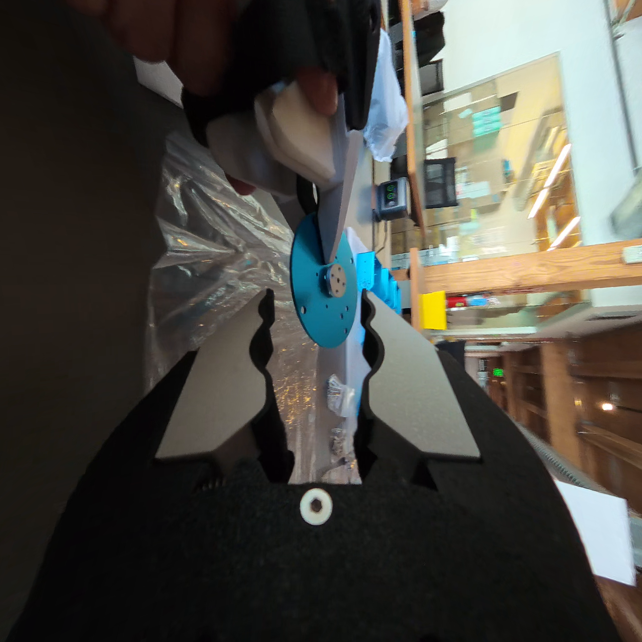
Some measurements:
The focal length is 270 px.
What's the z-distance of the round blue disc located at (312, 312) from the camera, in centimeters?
13.8 cm

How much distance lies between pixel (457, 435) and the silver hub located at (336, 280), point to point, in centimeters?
10.4 cm

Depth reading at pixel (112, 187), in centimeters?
11.6 cm

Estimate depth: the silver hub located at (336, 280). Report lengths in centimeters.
15.3 cm

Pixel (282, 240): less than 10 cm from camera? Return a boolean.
false

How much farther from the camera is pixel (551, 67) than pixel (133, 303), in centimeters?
358.1 cm

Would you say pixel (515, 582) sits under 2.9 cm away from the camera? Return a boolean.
false

